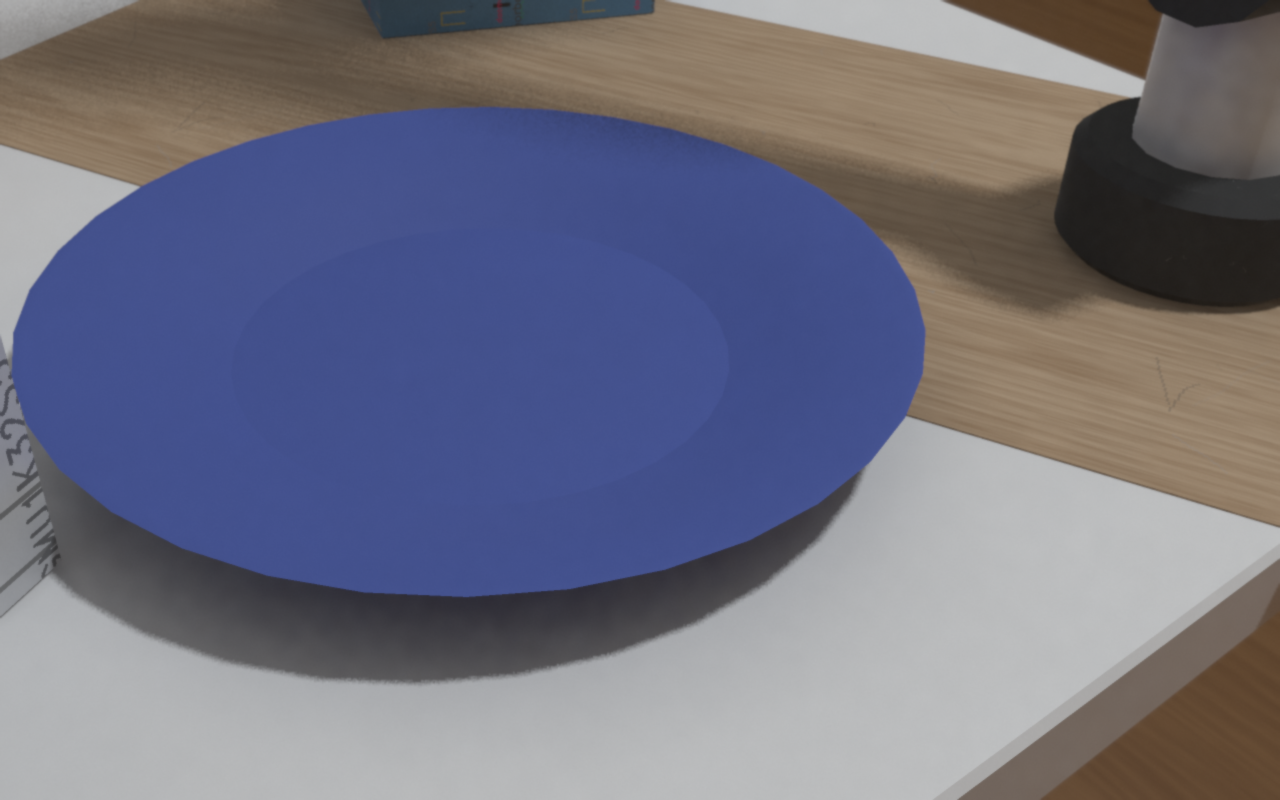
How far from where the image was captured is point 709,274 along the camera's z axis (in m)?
0.40

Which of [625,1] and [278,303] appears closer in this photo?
[278,303]

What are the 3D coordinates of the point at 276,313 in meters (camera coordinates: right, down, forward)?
(-0.099, -0.023, 0.380)

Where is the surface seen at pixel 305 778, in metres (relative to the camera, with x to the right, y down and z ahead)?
(-0.062, 0.070, 0.260)

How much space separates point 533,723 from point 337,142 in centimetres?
22.6

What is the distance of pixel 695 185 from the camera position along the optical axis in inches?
16.80

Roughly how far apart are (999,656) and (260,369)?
194 mm

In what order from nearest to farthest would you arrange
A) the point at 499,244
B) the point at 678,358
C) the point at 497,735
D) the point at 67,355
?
the point at 497,735
the point at 67,355
the point at 678,358
the point at 499,244

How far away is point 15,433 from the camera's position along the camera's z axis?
0.920ft

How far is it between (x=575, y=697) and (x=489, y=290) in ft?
0.49

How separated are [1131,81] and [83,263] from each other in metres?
0.39

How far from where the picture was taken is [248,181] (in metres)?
0.41

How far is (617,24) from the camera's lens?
0.57 metres

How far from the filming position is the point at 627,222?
422 millimetres

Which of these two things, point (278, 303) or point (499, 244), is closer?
point (278, 303)

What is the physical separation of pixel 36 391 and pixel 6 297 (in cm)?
8.6

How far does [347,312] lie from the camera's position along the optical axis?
1.254ft

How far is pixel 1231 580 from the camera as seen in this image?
1.033 ft

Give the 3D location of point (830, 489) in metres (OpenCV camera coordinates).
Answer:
(0.041, 0.019, 0.300)

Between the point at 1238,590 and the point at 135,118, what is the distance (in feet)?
1.25

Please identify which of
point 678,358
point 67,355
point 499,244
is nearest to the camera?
point 67,355

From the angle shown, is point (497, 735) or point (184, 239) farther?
point (184, 239)

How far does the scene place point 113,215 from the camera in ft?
1.26
